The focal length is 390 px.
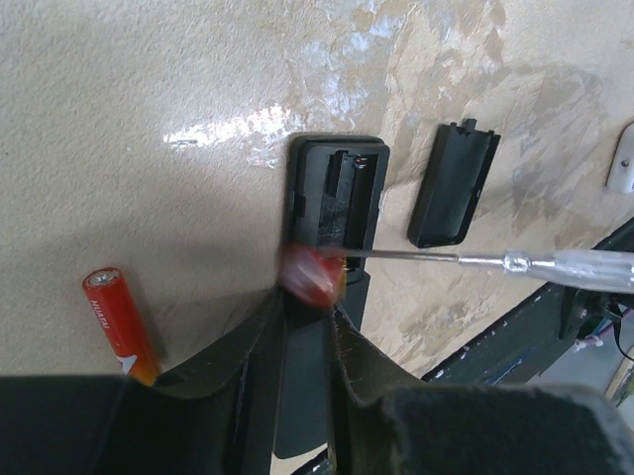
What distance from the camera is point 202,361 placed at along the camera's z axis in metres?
0.084

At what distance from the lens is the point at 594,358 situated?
50.5 cm

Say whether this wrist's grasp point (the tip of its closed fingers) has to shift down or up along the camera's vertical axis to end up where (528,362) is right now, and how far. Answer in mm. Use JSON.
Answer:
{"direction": "down", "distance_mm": 87}

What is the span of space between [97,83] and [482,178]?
16.1 cm

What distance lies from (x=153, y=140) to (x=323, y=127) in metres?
0.055

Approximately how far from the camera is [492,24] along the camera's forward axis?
0.516ft

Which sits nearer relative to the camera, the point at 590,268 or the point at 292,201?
the point at 292,201

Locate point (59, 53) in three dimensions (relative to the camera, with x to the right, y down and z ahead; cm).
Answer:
(-5.9, -4.2, 8.5)

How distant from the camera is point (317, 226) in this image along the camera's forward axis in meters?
0.140

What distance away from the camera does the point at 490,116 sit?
18.2 centimetres

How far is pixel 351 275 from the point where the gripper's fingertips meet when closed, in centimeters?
2.3

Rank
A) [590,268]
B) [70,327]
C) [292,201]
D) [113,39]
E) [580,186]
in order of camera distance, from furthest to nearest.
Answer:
[580,186] → [590,268] → [292,201] → [70,327] → [113,39]

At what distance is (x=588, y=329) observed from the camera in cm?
41.6

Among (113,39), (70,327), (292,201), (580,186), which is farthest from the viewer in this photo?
(580,186)

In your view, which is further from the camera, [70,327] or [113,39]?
[70,327]

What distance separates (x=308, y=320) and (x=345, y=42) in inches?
3.94

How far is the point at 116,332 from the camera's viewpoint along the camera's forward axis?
0.361ft

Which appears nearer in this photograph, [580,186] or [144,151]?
[144,151]

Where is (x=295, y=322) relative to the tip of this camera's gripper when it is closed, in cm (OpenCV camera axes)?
(-0.3, 0.7, 0.2)

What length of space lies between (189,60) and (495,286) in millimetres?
236

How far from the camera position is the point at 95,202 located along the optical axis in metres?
0.101

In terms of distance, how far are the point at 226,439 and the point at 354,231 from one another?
103 mm

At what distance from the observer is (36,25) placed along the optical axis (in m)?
0.081

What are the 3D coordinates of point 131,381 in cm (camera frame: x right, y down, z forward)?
(-1.7, 1.3, 3.4)

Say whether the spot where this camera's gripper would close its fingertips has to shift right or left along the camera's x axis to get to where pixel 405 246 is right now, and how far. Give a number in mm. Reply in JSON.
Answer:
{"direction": "right", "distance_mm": 48}

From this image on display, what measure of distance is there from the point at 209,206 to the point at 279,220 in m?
0.027

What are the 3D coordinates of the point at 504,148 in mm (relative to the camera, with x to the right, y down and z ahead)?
(94, -48, 199)
